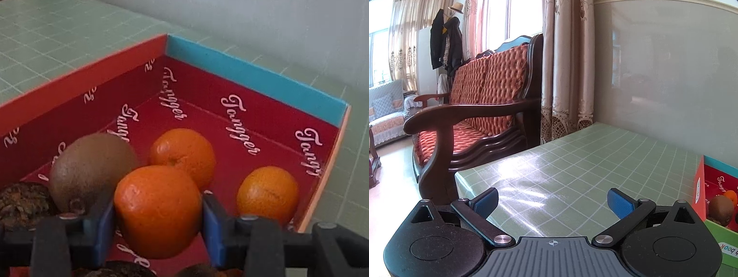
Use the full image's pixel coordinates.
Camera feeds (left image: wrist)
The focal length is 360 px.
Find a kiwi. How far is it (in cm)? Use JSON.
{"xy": [93, 170], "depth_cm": 18.2}
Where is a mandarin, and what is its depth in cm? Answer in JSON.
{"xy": [157, 211], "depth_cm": 11.2}
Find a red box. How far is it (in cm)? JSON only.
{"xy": [52, 103], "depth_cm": 23.0}
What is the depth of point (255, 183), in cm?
19.9
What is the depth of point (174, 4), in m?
0.534
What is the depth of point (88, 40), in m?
0.428
